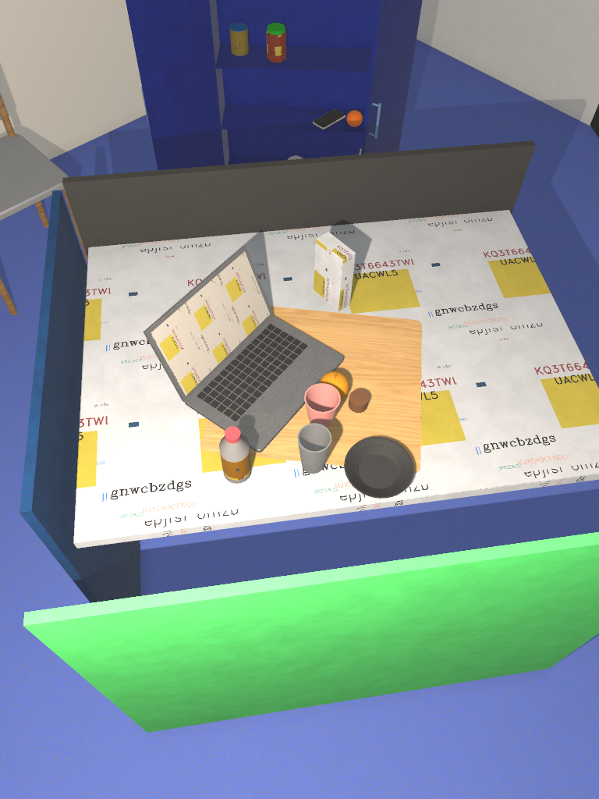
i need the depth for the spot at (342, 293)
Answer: 1.56 meters
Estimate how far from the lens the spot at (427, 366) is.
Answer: 1.51 meters
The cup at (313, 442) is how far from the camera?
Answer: 1.34 meters
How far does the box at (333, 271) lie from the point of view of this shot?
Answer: 1.52 meters
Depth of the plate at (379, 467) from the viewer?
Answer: 1.35 meters
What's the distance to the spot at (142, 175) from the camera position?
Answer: 1.57 meters
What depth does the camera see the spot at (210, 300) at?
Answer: 1.41 meters
